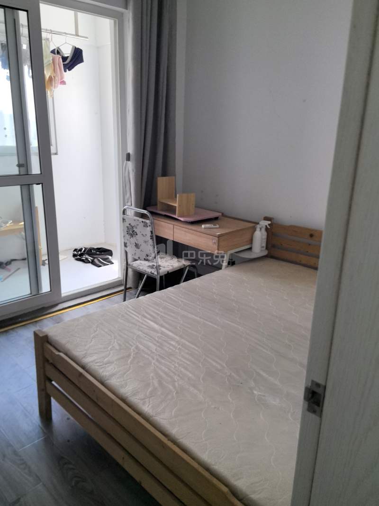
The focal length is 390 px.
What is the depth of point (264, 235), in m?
3.242
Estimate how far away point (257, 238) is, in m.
3.159
